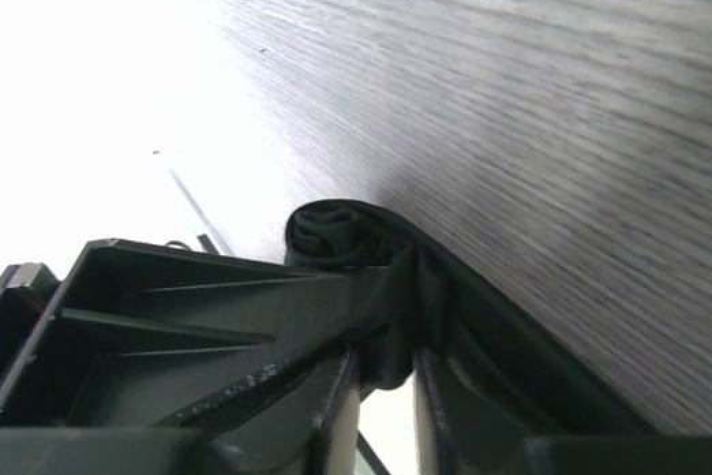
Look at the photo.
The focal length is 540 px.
<question>What's the left-right separation from the fingertips to the black fabric near (430, 295)? Use a full sentence.</question>
<answer>The lateral offset of the black fabric near (430, 295) from the gripper fingertips is 1.2 cm to the right.</answer>
<question>Estimate the camera's range to the black fabric near (430, 295). Use a full sentence.</question>
<answer>The picture puts the black fabric near (430, 295) at a depth of 13.8 cm.</answer>
